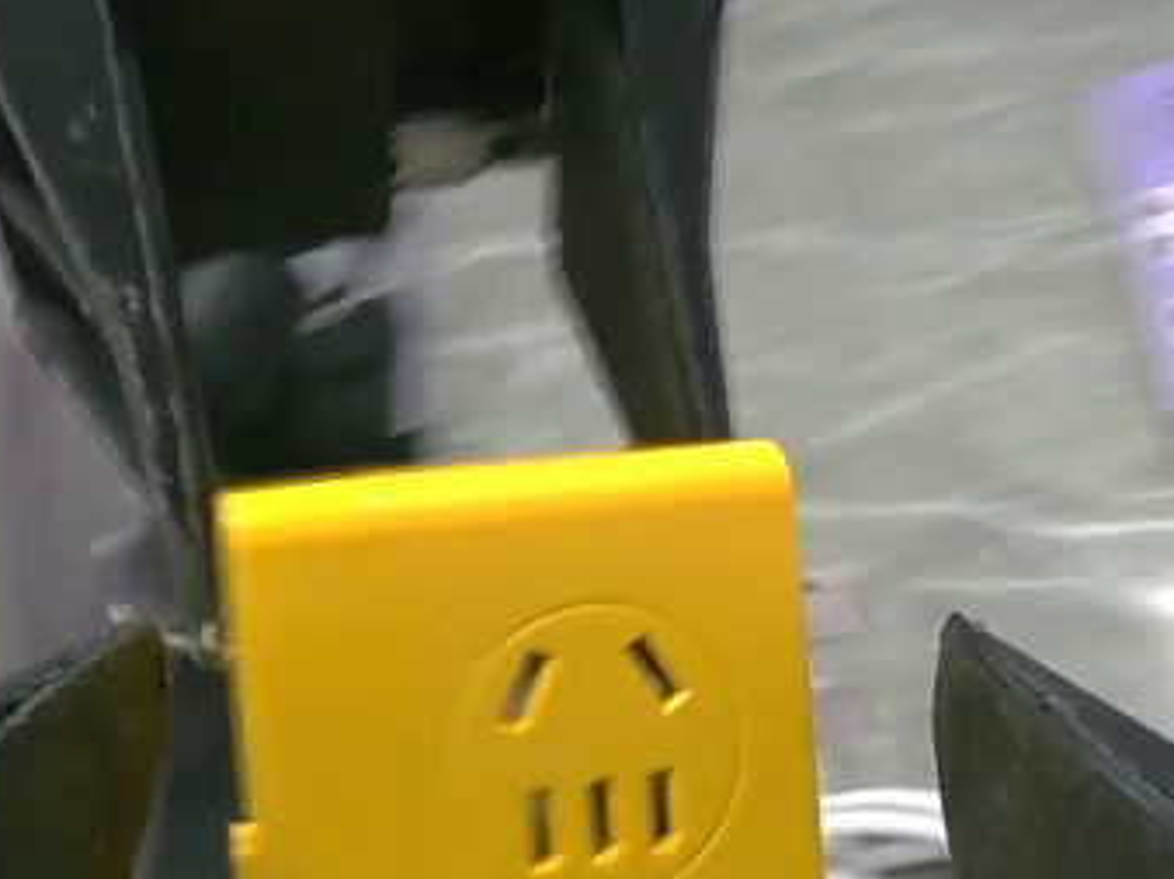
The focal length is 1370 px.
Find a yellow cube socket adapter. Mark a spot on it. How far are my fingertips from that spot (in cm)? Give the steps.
Where the fingertips would meet: pixel (539, 655), depth ≈ 14.9 cm
Yellow cube socket adapter: pixel (519, 682), depth ≈ 13.6 cm
Ahead = object depth - fingertip depth = 13.6 - 14.9 = -1.3 cm
Right of the fingertips ≈ -0.2 cm
Down from the fingertips ≈ 0.1 cm
Straight-line distance = sqrt(ahead^2 + right^2 + down^2) = sqrt((-1.3)^2 + (-0.2)^2 + 0.1^2) = 1.3 cm
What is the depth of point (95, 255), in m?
0.157
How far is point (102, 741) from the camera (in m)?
0.133
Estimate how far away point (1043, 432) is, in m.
0.472
